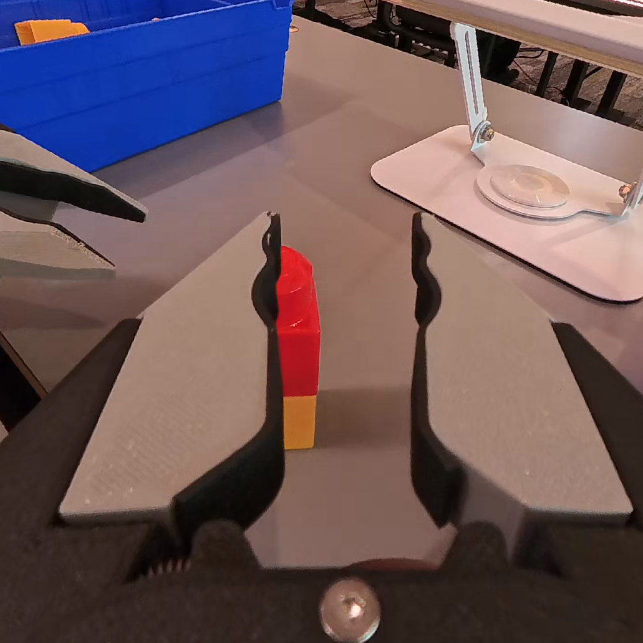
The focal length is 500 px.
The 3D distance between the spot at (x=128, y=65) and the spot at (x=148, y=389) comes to 35.3cm.
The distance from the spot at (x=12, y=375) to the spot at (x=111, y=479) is 22.4cm.
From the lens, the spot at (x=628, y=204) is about 35.6cm away.
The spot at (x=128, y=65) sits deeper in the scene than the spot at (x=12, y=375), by 9.4cm.
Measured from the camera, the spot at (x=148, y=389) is 8.2cm away.
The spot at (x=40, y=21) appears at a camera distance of 44.0cm.
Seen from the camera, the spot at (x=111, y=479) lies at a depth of 7.0cm.
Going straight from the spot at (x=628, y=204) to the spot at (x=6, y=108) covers 43.2cm.
